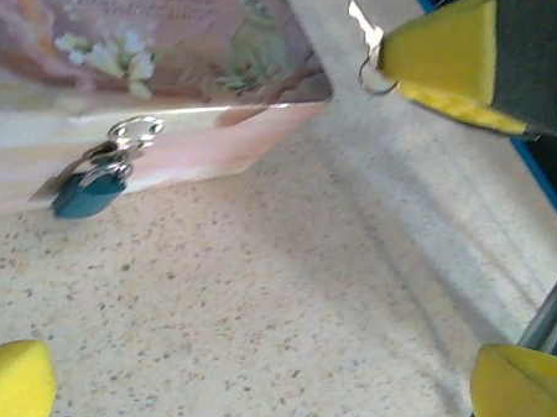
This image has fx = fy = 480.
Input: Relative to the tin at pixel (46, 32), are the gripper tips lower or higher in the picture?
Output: lower
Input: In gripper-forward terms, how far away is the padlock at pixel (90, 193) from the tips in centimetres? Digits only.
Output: 10.8
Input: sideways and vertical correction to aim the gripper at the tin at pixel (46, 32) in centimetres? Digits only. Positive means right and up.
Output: [-7.6, 4.6]
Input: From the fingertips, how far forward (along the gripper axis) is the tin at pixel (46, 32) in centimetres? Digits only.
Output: 10.5
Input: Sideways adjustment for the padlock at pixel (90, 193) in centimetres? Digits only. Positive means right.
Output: -7.1
